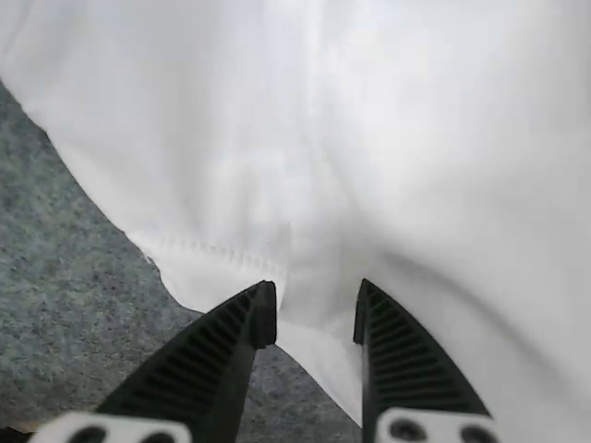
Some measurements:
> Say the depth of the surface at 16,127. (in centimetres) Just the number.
11.7
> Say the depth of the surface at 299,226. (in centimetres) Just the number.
12.5
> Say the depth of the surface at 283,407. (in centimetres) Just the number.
16.6
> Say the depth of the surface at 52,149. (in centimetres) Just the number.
11.9
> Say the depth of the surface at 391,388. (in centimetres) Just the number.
8.7
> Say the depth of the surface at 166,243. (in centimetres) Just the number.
12.8
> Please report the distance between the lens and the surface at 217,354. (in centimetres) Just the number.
9.6
